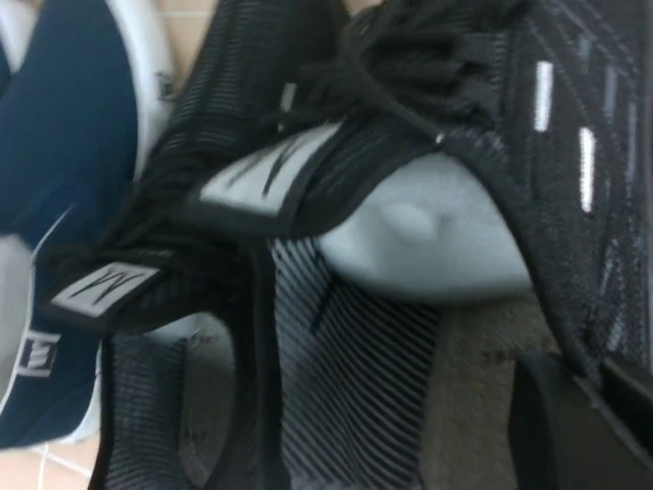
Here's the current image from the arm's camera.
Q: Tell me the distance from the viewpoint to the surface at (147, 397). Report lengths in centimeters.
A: Roughly 25 cm from the viewpoint.
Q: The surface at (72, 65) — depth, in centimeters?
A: Its depth is about 32 cm.
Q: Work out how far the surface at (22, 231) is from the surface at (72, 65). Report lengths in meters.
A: The distance is about 0.09 m.
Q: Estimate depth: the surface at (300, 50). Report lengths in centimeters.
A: Maybe 27 cm.
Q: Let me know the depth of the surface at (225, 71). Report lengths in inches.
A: Roughly 11 in.
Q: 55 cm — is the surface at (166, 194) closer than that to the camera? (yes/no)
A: Yes.
